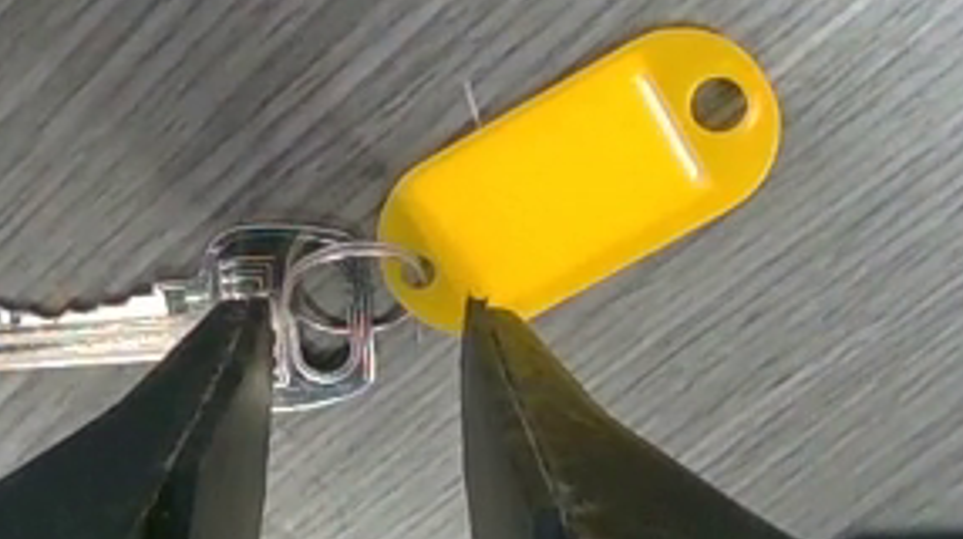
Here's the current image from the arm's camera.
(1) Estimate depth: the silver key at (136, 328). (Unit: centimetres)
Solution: About 16.2 centimetres.
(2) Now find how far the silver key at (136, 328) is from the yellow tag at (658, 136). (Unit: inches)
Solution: About 2.6 inches.
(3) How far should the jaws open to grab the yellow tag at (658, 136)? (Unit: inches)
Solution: About 0.9 inches.
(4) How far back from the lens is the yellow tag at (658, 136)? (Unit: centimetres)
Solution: About 15.1 centimetres.
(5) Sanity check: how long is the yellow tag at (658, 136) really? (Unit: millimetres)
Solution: About 49 millimetres.
